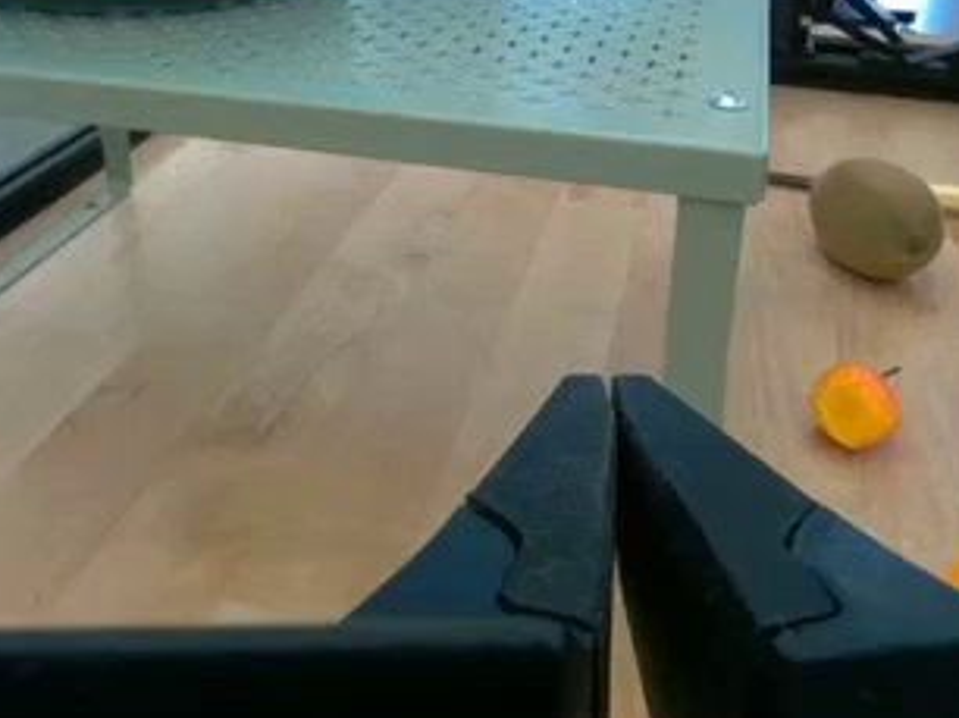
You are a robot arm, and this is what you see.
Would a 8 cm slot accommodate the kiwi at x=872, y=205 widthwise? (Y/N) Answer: Y
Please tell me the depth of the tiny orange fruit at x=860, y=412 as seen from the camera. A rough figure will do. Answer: It's about 35 cm away.
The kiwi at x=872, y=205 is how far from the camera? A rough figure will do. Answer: Depth: 46 cm.
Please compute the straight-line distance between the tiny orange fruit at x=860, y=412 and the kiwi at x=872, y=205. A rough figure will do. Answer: approx 14 cm
